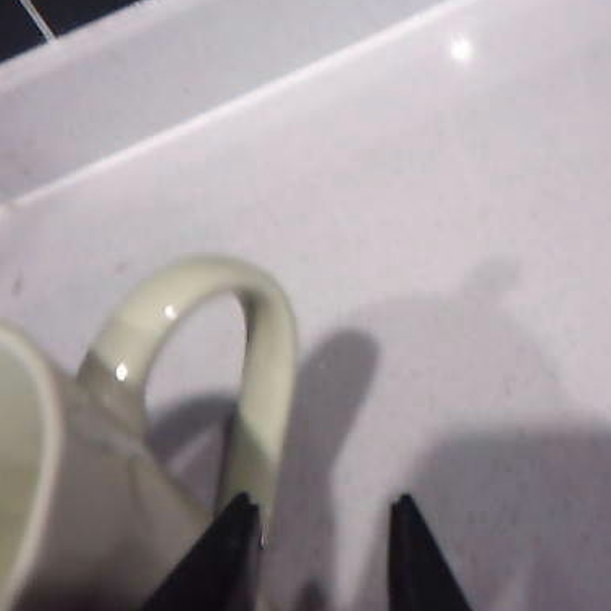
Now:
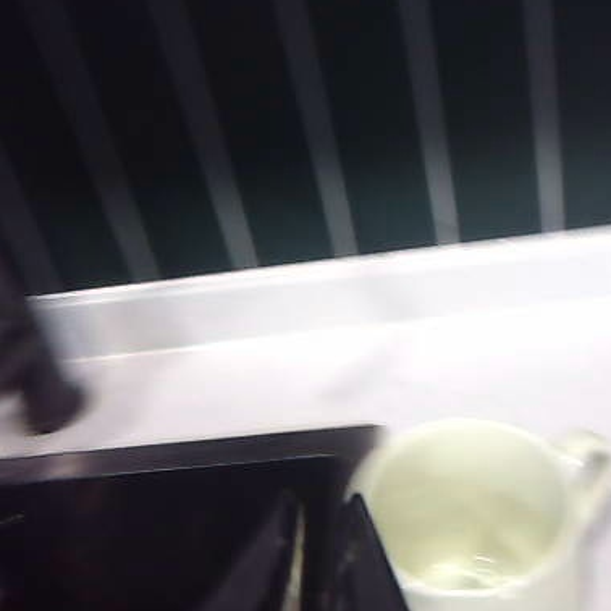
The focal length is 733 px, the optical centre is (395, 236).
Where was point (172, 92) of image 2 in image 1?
out of view
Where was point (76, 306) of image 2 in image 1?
out of view
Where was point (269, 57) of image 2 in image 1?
out of view
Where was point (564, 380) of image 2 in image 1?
[288, 184]
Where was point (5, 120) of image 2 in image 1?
out of view
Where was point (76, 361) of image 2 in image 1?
out of view
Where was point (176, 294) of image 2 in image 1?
out of view
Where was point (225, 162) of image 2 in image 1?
out of view
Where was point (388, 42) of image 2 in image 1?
out of view
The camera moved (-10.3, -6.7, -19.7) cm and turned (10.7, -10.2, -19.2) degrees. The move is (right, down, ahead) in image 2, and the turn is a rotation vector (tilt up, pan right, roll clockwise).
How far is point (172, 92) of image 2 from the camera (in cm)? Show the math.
Same point in image 1: out of view, so can't triangulate
Estimated depth ≈ 49.4 cm
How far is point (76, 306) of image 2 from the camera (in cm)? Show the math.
Same point in image 1: out of view, so can't triangulate
Estimated depth ≈ 56.3 cm
